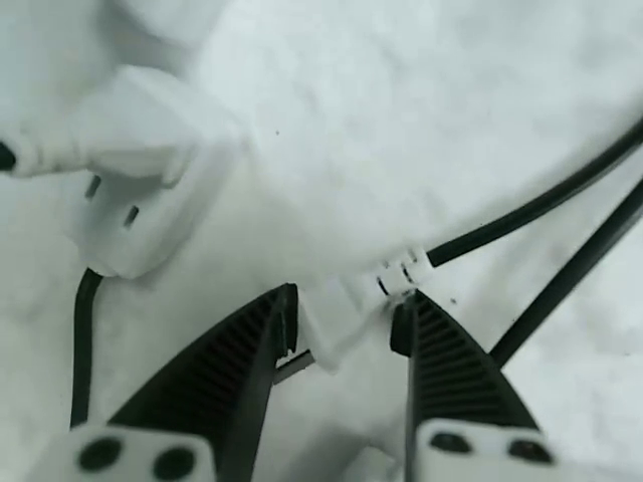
* **farther item, point 103,322 vs point 428,243:** Point 103,322
* **farther item, the white plug at 347,306 vs point 52,394:** Point 52,394
* **farther item, point 353,458 vs point 87,53:** Point 353,458
